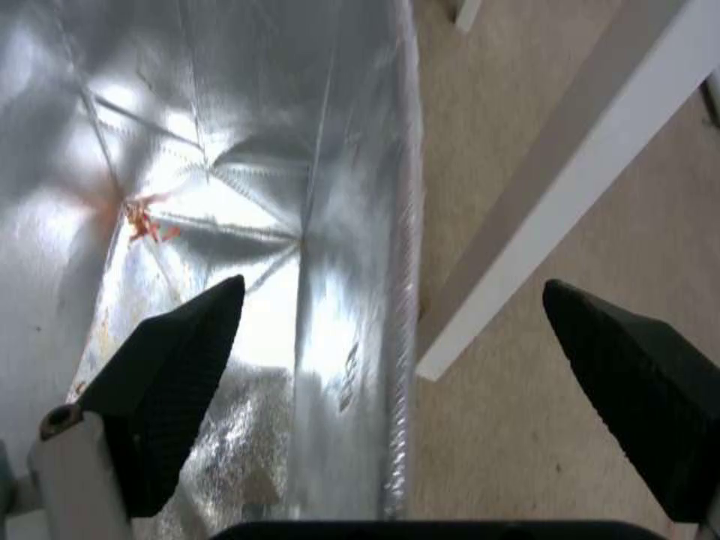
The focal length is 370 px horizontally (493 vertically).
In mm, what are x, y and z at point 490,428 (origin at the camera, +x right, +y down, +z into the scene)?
(133, 120, 377)

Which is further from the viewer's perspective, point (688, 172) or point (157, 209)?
point (688, 172)

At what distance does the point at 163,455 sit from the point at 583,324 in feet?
0.349

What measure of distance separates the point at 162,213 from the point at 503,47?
2.105 feet

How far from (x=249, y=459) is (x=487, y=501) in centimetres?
22.4

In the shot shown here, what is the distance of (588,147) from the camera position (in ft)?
0.577

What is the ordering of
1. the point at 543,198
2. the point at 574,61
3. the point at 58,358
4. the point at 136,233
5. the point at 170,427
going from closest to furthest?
1. the point at 170,427
2. the point at 543,198
3. the point at 58,358
4. the point at 136,233
5. the point at 574,61

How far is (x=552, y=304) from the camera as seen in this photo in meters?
0.116

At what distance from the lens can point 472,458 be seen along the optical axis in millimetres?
361

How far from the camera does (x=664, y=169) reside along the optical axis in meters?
0.660

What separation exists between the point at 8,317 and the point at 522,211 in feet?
1.250

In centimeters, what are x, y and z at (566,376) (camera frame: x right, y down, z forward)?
(23.9, 9.0, 42.4)

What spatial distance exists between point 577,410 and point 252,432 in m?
0.351

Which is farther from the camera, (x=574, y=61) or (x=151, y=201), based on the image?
(x=574, y=61)

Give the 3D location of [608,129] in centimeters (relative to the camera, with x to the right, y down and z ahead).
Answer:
(11.5, -5.1, 16.8)

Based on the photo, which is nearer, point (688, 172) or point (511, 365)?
point (511, 365)

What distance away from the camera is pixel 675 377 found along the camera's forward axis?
75 millimetres

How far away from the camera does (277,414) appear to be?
1.098 feet

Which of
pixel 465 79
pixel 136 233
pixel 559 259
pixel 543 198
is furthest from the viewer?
pixel 465 79

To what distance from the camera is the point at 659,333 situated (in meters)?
0.087

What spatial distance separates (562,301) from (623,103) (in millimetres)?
98

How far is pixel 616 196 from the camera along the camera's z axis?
59.5 cm

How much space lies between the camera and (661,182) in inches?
25.21
